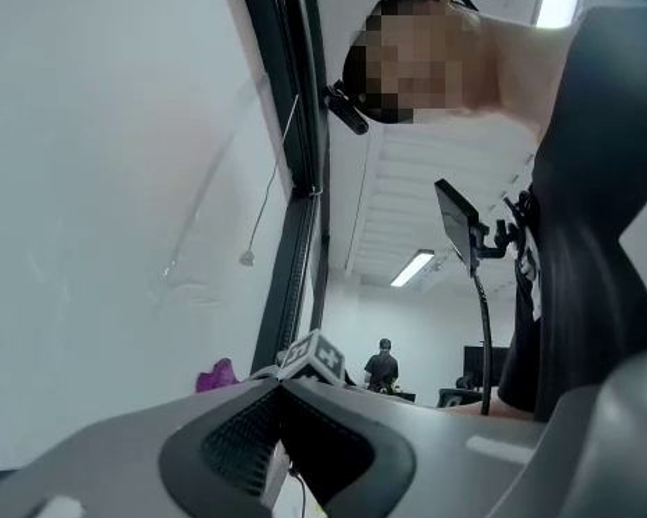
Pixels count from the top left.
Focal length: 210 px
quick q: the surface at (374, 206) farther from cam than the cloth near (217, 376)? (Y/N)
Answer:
Y
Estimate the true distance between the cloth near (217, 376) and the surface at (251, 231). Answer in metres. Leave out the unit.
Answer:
0.332
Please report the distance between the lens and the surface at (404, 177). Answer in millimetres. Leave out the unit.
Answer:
2164
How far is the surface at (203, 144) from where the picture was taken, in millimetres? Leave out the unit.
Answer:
264
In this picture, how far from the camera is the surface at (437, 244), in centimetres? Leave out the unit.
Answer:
315.4
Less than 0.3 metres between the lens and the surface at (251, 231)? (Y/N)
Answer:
N
